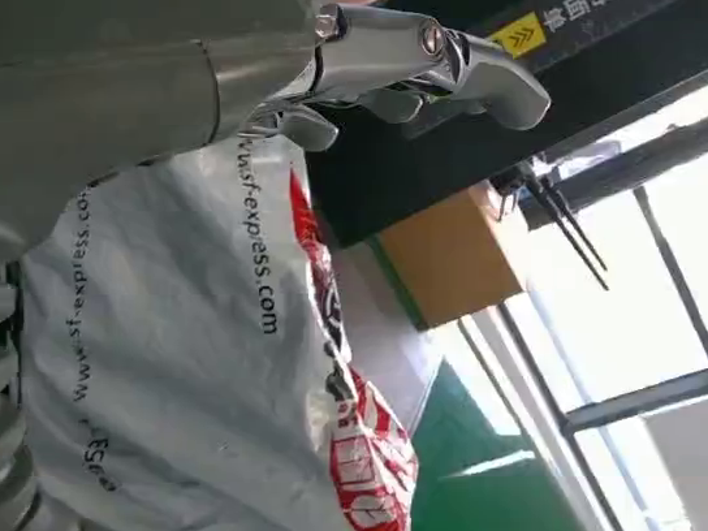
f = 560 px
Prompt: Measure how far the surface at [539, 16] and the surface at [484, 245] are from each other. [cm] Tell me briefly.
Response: The surface at [539, 16] and the surface at [484, 245] are 24.2 centimetres apart.

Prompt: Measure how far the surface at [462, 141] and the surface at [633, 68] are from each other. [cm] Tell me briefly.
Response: The surface at [462, 141] and the surface at [633, 68] are 11.6 centimetres apart.

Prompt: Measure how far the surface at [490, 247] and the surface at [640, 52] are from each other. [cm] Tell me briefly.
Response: The surface at [490, 247] and the surface at [640, 52] are 24.4 centimetres apart.

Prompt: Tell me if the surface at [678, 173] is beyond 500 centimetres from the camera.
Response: nope

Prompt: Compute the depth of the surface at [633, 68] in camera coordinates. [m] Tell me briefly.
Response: Seen from the camera, the surface at [633, 68] lies at a depth of 0.326 metres.

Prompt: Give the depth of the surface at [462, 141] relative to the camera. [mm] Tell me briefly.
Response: The camera is separated from the surface at [462, 141] by 377 millimetres.

